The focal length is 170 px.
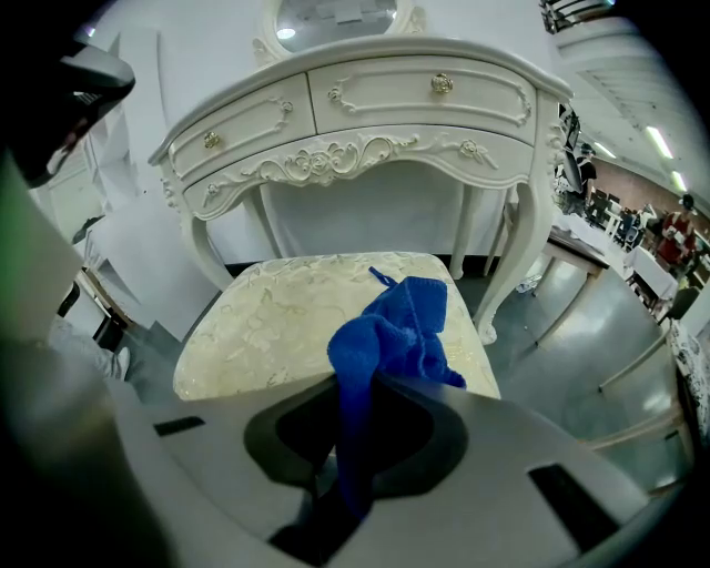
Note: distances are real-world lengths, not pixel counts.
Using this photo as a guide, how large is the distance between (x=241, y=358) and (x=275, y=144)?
34.2 cm

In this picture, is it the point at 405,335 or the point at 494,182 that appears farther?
the point at 494,182

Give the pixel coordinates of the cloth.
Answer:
(399, 326)

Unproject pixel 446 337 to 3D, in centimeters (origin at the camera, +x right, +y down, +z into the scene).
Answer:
(7.4, 4.1, 12.9)

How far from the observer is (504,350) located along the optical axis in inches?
19.38

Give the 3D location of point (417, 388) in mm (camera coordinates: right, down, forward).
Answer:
(29, 50, 74)

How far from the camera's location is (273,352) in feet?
0.441

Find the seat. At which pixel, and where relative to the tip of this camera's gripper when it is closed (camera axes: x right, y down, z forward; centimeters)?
[277, 316], offset (-7.8, -2.4, 5.9)

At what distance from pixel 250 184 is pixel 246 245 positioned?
0.787m

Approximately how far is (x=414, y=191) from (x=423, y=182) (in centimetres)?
5.1

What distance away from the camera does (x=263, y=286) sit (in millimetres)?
207

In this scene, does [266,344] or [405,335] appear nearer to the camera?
[405,335]

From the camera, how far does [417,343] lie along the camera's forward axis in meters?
0.103

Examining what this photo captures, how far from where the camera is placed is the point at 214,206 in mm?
289

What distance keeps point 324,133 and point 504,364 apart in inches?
32.26

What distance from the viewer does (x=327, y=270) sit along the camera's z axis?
0.220 m

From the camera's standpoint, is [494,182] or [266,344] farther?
[494,182]

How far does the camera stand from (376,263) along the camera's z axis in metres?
0.219

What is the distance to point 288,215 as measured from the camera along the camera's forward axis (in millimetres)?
753
